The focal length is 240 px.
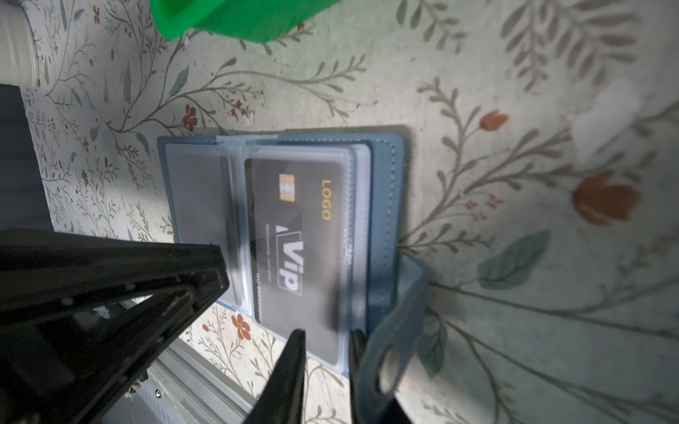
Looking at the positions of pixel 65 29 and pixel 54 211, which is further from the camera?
pixel 54 211

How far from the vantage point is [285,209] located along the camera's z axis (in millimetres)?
107

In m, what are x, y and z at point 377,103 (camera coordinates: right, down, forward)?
(0.018, -0.036, 0.087)

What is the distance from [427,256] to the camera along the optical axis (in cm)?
8.8

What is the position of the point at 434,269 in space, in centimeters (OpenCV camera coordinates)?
(3.9, 2.1, 8.7)

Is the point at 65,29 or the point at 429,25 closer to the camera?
the point at 429,25

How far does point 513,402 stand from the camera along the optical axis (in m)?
0.081

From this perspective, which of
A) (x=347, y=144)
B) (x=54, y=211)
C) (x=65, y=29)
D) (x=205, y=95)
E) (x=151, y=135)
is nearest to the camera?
(x=347, y=144)

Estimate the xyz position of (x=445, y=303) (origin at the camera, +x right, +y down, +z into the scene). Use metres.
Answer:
(0.043, 0.033, 0.087)

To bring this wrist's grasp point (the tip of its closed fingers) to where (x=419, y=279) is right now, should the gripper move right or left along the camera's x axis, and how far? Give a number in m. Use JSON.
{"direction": "right", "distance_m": 0.034}

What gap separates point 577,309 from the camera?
6.8 cm

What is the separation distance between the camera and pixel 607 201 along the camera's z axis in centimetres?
6.1

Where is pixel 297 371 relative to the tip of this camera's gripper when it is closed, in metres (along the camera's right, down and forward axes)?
(-0.008, -0.004, -0.023)

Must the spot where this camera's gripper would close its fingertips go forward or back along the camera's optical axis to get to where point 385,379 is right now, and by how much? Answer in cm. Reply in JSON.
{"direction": "back", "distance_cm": 2.9}

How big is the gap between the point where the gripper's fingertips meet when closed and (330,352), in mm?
17

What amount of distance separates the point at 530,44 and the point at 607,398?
95 millimetres

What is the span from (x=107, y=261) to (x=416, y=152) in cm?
11.8

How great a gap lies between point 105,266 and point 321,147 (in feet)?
0.286

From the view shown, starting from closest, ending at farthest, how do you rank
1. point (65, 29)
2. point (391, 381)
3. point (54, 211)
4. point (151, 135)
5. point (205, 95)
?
point (391, 381)
point (205, 95)
point (151, 135)
point (65, 29)
point (54, 211)

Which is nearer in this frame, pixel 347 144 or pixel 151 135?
pixel 347 144

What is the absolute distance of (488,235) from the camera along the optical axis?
0.249ft

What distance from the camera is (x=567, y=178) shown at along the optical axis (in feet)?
0.210

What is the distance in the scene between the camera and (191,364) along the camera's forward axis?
216mm

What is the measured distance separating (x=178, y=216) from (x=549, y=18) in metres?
0.192

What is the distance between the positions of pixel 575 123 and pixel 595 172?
13 millimetres

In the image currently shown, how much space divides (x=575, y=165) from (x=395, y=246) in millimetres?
53

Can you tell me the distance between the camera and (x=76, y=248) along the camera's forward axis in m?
0.089
